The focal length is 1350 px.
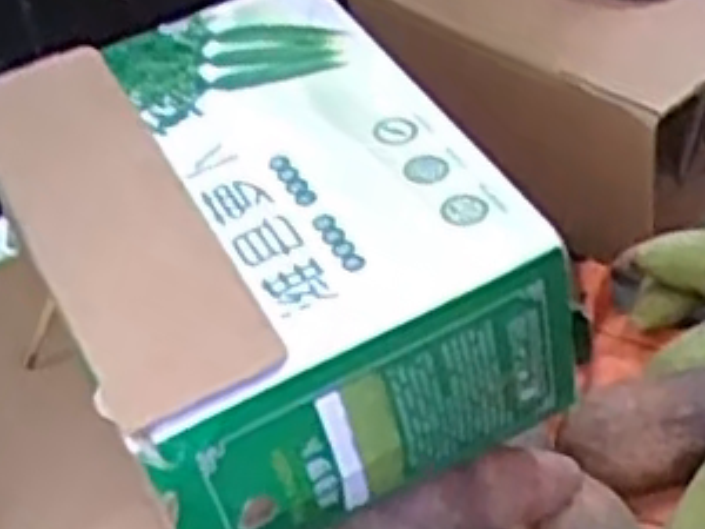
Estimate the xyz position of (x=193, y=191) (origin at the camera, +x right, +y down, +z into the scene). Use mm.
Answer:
(-94, -43, 831)

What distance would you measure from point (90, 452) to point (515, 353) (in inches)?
11.09

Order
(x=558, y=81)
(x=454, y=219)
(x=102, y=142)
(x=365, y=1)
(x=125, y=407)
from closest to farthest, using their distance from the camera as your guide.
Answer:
(x=125, y=407) < (x=454, y=219) < (x=102, y=142) < (x=558, y=81) < (x=365, y=1)

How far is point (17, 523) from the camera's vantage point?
32.98 inches

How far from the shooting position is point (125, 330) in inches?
29.12

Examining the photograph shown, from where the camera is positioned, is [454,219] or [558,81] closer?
[454,219]

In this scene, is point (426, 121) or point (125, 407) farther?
point (426, 121)

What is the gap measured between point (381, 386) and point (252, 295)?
0.287ft

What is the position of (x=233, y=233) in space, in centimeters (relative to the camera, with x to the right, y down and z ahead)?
(-6.8, -1.7, 79.7)

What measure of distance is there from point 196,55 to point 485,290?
308mm

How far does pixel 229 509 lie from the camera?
2.391 ft

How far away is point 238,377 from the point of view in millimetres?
715

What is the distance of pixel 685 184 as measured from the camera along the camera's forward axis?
1.218m

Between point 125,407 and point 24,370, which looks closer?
point 125,407

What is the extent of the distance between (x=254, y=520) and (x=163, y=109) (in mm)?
292

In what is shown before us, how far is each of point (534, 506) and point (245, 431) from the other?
0.245 metres

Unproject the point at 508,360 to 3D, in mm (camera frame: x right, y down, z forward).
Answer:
(91, 56, 782)

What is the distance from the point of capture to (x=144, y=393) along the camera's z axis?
71.1cm

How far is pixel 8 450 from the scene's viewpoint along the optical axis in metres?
0.886

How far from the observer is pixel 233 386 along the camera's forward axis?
708 millimetres

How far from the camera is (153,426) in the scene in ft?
2.283

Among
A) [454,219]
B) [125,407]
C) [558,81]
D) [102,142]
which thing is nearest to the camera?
[125,407]

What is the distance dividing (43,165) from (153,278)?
130mm
